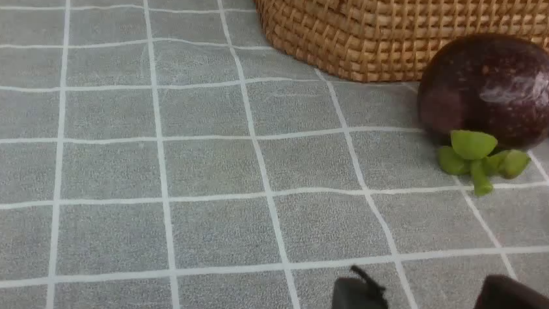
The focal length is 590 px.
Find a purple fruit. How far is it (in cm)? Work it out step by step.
Pixel: (489, 89)
Edges: (485, 132), (497, 34)
Size in the image = √((497 − 485)² + (132 − 34)²) = 99 px
Actual size ≈ 4.6 cm
Distance from the camera = focal length × actual size ÷ size in the image = 590 × 4.6 ÷ 99 = 27.4 cm
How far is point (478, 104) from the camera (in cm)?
25.7
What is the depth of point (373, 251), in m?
0.25
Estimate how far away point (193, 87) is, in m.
0.32
